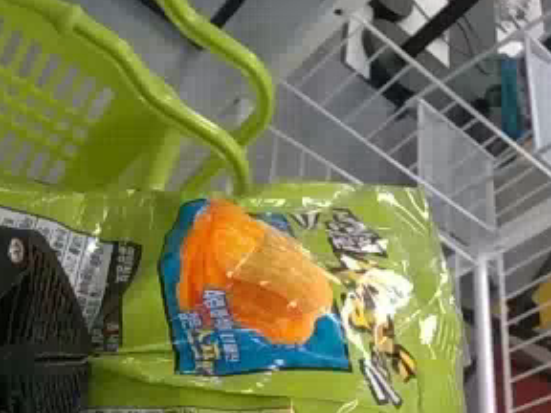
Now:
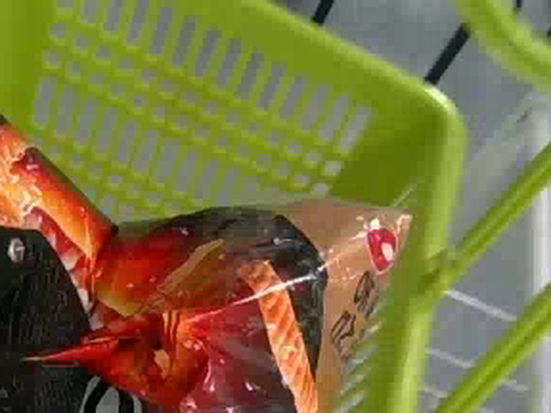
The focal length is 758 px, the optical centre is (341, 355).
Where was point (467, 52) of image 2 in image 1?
out of view
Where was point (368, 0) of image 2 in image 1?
out of view
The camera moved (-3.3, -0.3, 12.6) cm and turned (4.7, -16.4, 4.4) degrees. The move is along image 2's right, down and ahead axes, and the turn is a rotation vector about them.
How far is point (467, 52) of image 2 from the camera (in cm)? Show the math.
In image 1: out of view, so can't triangulate
Depth by eye ≈ 210.3 cm
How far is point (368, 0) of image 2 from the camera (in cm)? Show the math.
In image 1: out of view, so can't triangulate
Depth by eye ≈ 206.4 cm
